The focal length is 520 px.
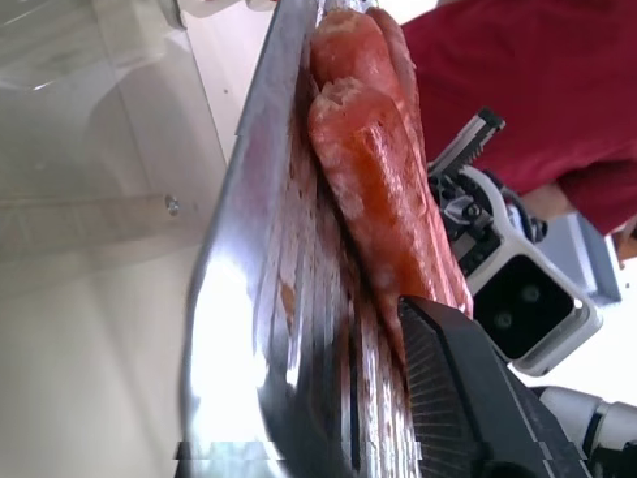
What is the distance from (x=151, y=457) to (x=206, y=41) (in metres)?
0.301

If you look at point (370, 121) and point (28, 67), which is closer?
point (370, 121)

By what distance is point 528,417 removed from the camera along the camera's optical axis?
0.211ft

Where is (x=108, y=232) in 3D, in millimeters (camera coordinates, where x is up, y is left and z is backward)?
(3, 95, -229)

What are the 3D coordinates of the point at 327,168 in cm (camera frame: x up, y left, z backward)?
(1.3, -0.2, -9.6)

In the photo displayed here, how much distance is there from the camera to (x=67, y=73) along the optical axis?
0.234 metres

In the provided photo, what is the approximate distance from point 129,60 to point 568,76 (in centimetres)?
79.7

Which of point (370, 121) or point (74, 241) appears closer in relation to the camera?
point (370, 121)

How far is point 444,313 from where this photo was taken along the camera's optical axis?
0.280ft

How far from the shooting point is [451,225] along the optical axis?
0.233 metres

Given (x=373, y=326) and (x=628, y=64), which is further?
(x=628, y=64)

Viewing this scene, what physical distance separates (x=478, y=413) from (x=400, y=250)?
4.9 cm

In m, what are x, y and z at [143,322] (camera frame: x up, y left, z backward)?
(-0.039, 0.081, -0.234)

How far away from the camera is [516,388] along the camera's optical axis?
6.9 centimetres

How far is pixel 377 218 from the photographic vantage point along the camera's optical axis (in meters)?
0.102

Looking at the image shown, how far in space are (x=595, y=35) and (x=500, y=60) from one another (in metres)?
0.150

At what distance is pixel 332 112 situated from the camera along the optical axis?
91mm

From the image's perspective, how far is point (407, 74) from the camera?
13.9 centimetres

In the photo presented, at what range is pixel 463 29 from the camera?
889 millimetres

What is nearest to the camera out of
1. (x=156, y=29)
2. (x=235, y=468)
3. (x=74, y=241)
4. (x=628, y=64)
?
(x=235, y=468)

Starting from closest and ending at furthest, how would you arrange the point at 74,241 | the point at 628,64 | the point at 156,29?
the point at 74,241
the point at 156,29
the point at 628,64

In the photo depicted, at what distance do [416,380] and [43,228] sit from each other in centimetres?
16.3

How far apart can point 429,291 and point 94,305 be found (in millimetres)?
152
